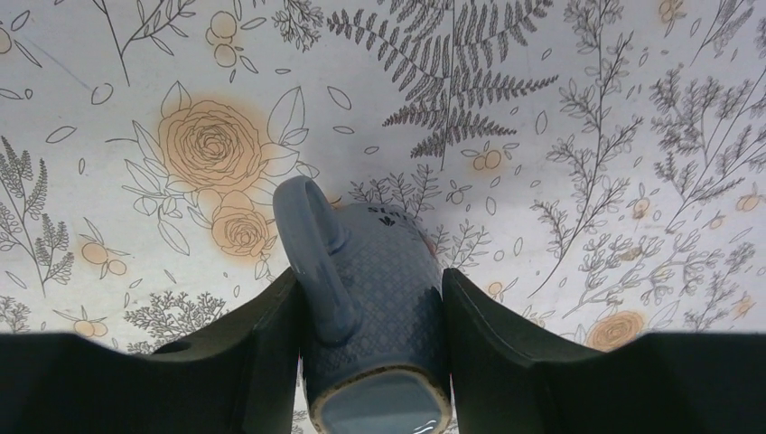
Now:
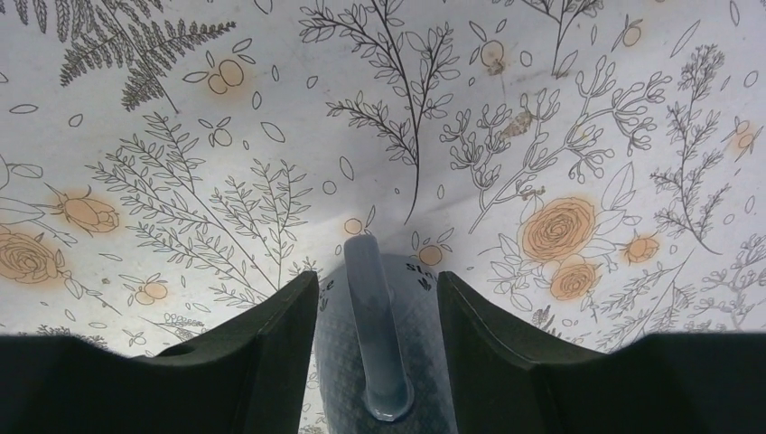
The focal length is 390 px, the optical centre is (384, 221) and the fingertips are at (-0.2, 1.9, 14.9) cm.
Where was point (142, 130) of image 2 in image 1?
[409, 173]
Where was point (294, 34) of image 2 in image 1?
[544, 152]
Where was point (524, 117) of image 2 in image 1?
[637, 250]
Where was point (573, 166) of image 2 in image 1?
[646, 292]
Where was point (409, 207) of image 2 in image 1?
[538, 286]
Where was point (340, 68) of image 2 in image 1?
[556, 181]
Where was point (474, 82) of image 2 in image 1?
[622, 219]
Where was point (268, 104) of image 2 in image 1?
[500, 187]
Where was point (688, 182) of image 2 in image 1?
[703, 325]
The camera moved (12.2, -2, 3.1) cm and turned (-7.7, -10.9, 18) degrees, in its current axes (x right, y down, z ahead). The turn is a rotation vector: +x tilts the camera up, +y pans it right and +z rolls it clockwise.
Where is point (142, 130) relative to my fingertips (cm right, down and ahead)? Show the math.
Same point in image 1: (409, 173)
Lens distortion: small
With the camera's turn undone = (409, 173) rotated by (7.7, 10.9, -18) degrees = (460, 99)
Shift in x = 460 − 142 = 318 px
Pixels from centre = 460 − 384 = 76 px
Depth = (focal length × move right − pixels from centre × move ahead) ÷ shift = (390 × 12.2 − 76 × 3.1) ÷ 318 = (4758 − 235.6) ÷ 318 = 4522.4 ÷ 318 = 14.2 cm
Right of the camera ≈ -9.0 cm
Down from the camera ≈ -3.3 cm
From the fingertips = (right, down, depth) − fingertips = (-9.0, -3.3, 14.2) − (-0.2, 1.9, 14.9) = (-8.8, -5.2, -0.7) cm
Would the fingertips close on that exact spot? no
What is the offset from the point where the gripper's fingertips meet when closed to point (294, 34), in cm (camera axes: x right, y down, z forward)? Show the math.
Same point in image 1: (544, 152)
Lens distortion: small
With the camera's turn undone = (544, 152) rotated by (7.7, 10.9, -18) degrees = (604, 20)
Shift in x = 604 − 294 = 310 px
Pixels from centre = 604 − 384 = 220 px
Depth = (focal length × move right − pixels from centre × move ahead) ÷ shift = (390 × 12.2 − 220 × 3.1) ÷ 310 = (4758 − 682) ÷ 310 = 4076 ÷ 310 = 13.1 cm
Right of the camera = (x − centre x) × depth ÷ focal length = (294 − 384) × 13.1 ÷ 390 = -3.0 cm
Down from the camera = (y − centre y) × depth ÷ focal length = (34 − 221) × 13.1 ÷ 390 = -6.3 cm
From the fingertips = (right, down, depth) − fingertips = (-3.0, -6.3, 13.1) − (-0.2, 1.9, 14.9) = (-2.8, -8.2, -1.8) cm
Would the fingertips close on that exact spot? no
